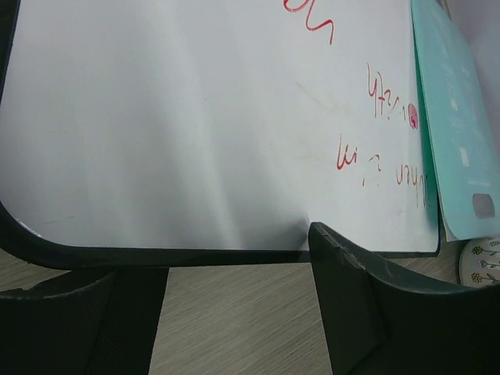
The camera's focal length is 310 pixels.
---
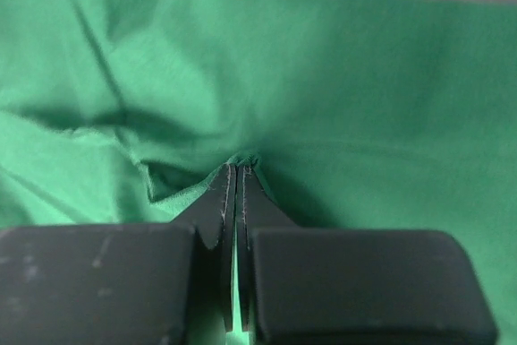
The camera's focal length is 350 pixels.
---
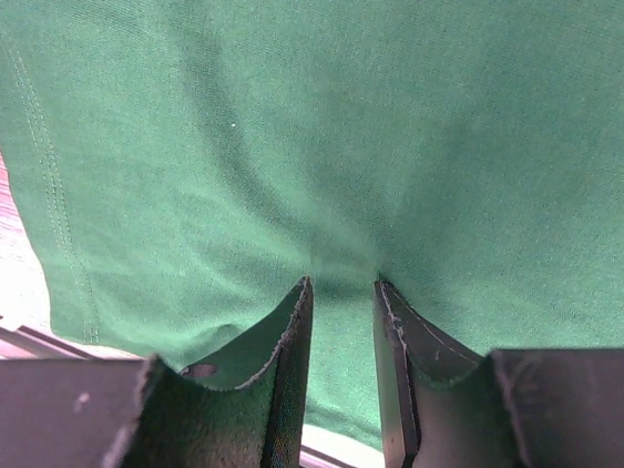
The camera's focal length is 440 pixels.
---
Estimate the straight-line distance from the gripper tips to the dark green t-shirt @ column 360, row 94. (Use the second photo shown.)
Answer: 0.058 m away.
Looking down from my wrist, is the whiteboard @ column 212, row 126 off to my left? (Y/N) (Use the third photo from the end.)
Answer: Y
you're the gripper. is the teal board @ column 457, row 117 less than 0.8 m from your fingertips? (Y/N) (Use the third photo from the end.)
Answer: Y
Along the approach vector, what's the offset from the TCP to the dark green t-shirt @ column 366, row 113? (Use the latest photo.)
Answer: Roughly 0.023 m.
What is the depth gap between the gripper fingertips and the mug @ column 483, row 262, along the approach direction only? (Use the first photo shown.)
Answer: About 0.075 m along the axis.
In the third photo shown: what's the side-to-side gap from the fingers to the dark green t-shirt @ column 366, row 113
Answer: 0.007 m right to line up with the dark green t-shirt @ column 366, row 113.
